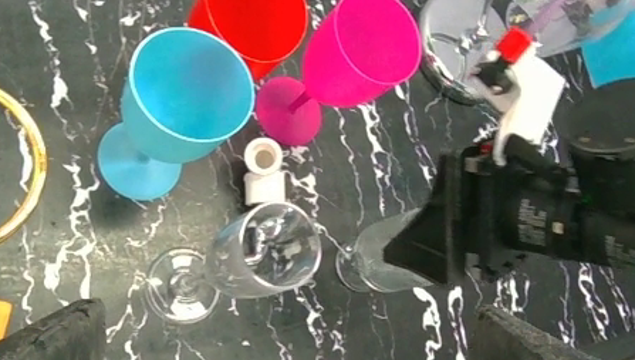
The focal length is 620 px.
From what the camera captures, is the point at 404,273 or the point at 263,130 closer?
the point at 404,273

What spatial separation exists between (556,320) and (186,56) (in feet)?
1.816

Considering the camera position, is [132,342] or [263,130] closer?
[132,342]

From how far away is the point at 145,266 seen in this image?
528 millimetres

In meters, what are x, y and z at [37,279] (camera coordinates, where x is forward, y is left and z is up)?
(0.484, 0.227, -0.081)

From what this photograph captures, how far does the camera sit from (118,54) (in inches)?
22.52

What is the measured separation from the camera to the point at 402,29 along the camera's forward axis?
1.747 ft

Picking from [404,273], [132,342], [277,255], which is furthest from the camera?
[404,273]

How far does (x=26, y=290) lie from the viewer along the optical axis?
1.565 ft

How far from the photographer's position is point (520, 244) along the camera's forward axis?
1.357 ft

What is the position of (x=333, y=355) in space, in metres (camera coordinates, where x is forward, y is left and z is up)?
(0.591, -0.015, -0.172)

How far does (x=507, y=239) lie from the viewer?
1.374 ft

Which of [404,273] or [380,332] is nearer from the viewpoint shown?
[404,273]

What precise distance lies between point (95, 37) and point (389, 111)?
1.054 feet

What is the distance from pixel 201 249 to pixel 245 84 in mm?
184

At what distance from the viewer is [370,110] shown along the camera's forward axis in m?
0.696

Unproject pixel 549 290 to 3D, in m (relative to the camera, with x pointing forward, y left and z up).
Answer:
(0.753, -0.284, -0.137)

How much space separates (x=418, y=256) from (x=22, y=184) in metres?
0.327

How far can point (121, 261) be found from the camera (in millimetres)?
520

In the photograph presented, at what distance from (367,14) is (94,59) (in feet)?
0.807

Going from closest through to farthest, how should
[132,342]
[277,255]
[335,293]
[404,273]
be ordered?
[277,255] → [132,342] → [404,273] → [335,293]

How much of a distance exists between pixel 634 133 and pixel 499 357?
23.1 cm

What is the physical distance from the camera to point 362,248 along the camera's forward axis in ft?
1.925
